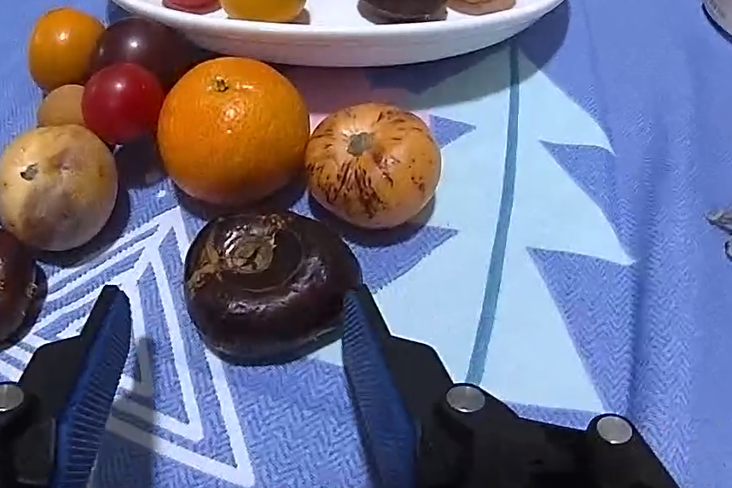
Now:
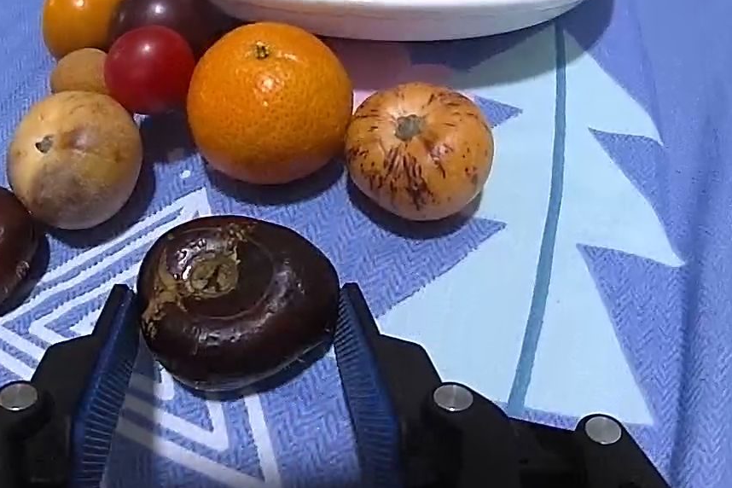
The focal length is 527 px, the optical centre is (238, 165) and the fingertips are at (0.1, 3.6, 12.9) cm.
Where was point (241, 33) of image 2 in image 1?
[204, 68]
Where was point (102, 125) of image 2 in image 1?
[88, 146]
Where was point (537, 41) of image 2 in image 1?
[491, 61]
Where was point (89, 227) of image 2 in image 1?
[73, 247]
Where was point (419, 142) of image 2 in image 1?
[369, 156]
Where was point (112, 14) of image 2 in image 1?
[93, 47]
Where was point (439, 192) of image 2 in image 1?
[389, 200]
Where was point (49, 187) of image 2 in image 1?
[41, 205]
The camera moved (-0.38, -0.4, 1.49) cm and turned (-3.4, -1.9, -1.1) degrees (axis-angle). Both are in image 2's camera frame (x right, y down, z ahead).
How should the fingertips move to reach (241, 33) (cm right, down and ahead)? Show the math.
In image 1: (204, 68)
Lens distortion: too large to triangulate
Depth ≈ 14.5 cm
Right of the camera = (x - centre x) × depth / focal length = (241 - 238) × 14.5 / 527 = 0.1 cm
Down from the camera = (y - centre y) × depth / focal length = (33 - 165) × 14.5 / 527 = -3.6 cm
From the fingertips = (right, down, depth) - fingertips = (0.1, -3.6, 14.5) - (0.1, 3.6, 12.9) = (0.0, -7.2, 1.6) cm
Is that point where the fingertips would close? no
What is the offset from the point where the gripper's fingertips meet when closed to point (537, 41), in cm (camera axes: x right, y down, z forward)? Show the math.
In image 1: (491, 61)
Lens distortion: too large to triangulate
Depth ≈ 18.7 cm
Right of the camera ≈ 12.3 cm
Down from the camera ≈ -5.1 cm
From the fingertips = (right, down, depth) - fingertips = (12.3, -5.1, 18.7) - (0.1, 3.6, 12.9) = (12.2, -8.7, 5.8) cm
Is that point where the fingertips would close? no
